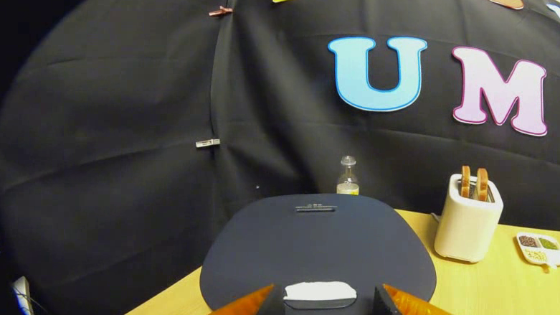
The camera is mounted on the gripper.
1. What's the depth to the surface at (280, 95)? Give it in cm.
86.8 centimetres
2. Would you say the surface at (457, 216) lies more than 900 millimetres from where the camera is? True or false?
False
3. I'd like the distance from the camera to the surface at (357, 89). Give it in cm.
72.9 centimetres
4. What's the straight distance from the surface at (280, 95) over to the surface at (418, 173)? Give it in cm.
59.8 centimetres
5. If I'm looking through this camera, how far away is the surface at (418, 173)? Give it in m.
0.668 metres
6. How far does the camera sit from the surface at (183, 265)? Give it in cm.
82.0 centimetres
